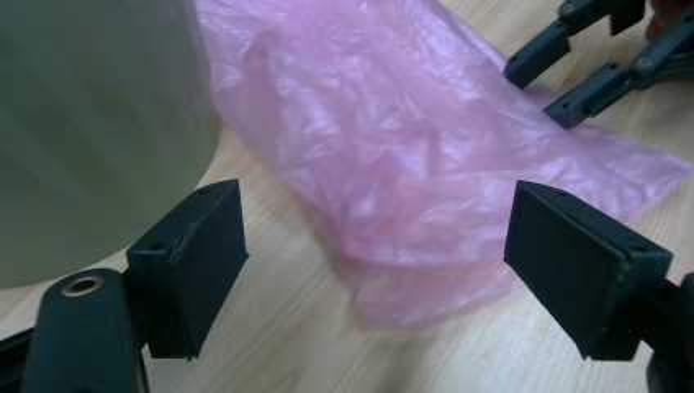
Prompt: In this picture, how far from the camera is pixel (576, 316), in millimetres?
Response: 67

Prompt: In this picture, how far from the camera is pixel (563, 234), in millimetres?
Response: 70

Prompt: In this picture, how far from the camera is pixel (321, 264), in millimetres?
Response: 156

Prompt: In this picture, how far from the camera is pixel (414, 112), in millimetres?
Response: 199

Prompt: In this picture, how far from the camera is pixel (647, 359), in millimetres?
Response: 130

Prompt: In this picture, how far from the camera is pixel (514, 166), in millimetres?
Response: 184

